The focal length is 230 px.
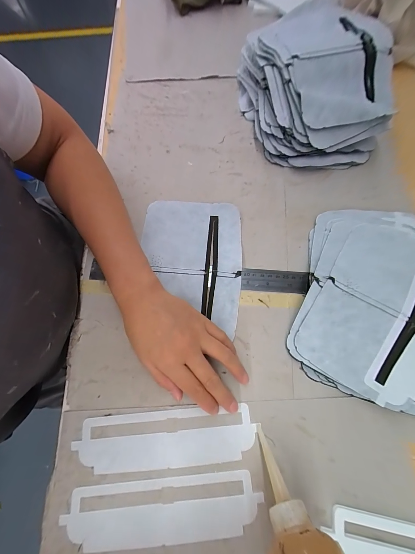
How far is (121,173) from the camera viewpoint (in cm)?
33.6

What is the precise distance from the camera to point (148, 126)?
14.23 inches

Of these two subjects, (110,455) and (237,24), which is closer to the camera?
(110,455)

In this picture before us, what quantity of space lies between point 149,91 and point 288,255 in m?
0.36

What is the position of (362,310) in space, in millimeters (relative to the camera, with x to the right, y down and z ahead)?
(174, 37, 260)

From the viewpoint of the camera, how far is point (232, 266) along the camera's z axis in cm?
29.6

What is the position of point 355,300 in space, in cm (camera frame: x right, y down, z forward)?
(16.8, 2.7, 26.3)

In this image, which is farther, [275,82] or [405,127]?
[405,127]

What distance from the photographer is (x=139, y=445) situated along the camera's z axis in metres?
0.24

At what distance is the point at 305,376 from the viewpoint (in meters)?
0.26

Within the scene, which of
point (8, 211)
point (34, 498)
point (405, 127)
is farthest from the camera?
point (34, 498)

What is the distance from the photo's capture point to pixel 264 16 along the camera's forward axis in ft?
1.45

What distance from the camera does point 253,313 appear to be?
28.5 centimetres

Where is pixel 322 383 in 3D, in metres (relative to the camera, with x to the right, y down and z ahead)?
(0.130, 0.120, 0.261)

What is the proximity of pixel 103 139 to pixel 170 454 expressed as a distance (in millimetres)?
435

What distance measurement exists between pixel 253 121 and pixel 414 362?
0.39 metres

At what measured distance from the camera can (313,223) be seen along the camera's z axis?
0.31m

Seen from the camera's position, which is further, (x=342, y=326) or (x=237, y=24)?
(x=237, y=24)

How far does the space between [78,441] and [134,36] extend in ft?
2.76

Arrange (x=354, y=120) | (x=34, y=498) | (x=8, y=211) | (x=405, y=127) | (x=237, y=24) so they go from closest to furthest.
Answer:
(x=8, y=211) → (x=354, y=120) → (x=405, y=127) → (x=237, y=24) → (x=34, y=498)

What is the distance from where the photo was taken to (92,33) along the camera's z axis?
1.68 meters

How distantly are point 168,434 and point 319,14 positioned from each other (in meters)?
0.60

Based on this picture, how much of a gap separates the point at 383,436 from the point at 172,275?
0.29 metres
